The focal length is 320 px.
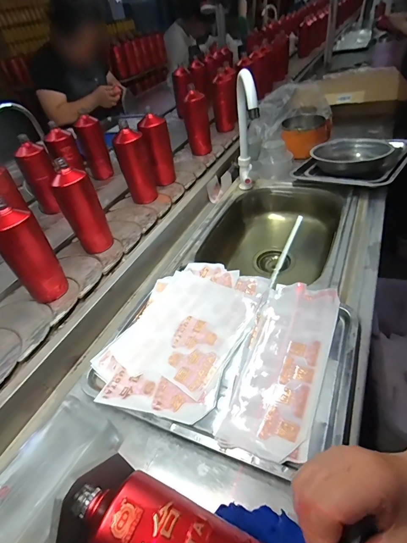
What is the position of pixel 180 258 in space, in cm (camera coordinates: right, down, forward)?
(-5.4, -3.1, 73.8)

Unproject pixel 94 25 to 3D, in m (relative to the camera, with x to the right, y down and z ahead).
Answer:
(-0.562, -1.273, 1.646)

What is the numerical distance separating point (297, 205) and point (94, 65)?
4.841 ft

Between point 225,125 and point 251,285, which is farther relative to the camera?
point 225,125

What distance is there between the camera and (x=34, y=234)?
59.1 cm

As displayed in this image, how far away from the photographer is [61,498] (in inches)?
11.27

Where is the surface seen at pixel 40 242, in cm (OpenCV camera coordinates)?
(-31.0, -5.5, 60.5)

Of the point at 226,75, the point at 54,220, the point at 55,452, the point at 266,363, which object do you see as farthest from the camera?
the point at 226,75

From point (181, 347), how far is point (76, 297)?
0.253 m

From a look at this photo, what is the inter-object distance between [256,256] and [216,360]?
0.394 m

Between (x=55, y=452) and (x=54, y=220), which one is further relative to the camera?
(x=54, y=220)

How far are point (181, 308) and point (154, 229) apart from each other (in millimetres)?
291

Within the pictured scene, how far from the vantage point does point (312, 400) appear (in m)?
0.430

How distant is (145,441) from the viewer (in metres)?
0.438

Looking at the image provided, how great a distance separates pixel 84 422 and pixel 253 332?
0.289 m

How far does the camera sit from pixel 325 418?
40.8 centimetres

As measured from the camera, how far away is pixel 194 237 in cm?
80.1

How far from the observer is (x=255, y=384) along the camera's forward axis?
469 mm

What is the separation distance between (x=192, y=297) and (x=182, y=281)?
1.89 inches

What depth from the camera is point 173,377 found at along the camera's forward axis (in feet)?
1.637

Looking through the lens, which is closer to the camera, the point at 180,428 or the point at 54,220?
the point at 180,428

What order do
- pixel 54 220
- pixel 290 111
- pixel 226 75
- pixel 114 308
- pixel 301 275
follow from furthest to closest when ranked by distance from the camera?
pixel 226 75, pixel 290 111, pixel 54 220, pixel 301 275, pixel 114 308

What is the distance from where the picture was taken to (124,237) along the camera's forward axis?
2.627 ft
